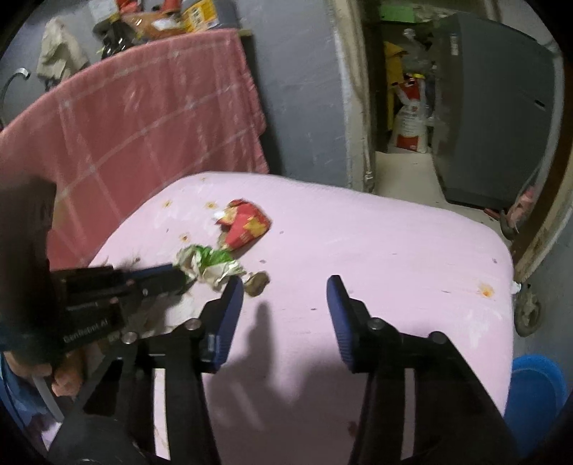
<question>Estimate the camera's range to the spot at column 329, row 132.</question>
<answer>Measured from the camera, the spot at column 329, row 132 is 52.4 cm away.</answer>
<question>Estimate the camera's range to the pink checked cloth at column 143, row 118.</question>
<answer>Measured from the camera, the pink checked cloth at column 143, row 118 is 26.2 cm away.</answer>
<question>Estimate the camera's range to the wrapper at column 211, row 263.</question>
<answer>Measured from the camera, the wrapper at column 211, row 263 is 16.5 cm away.</answer>
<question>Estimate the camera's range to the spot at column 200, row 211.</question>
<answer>Measured from the camera, the spot at column 200, row 211 is 23.2 cm away.</answer>
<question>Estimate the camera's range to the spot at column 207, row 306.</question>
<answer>Measured from the camera, the spot at column 207, row 306 is 9.0 cm away.</answer>
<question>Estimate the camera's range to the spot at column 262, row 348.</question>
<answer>Measured from the camera, the spot at column 262, row 348 is 12.2 cm away.</answer>
